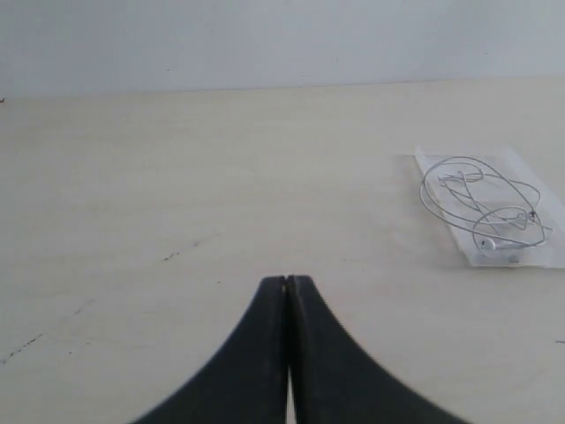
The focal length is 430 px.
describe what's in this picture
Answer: A mostly empty light wooden tabletop with a loosely coiled thin wire on a pale sheet or bag at the right, and a dark pointed gripper at the bottom.
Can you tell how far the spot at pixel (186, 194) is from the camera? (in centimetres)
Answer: 44.5 centimetres
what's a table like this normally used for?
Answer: Working or putting things on
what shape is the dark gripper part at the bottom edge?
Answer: It's a triangle pointing up, split down the middle.
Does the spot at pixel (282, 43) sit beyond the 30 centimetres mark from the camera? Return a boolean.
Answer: true
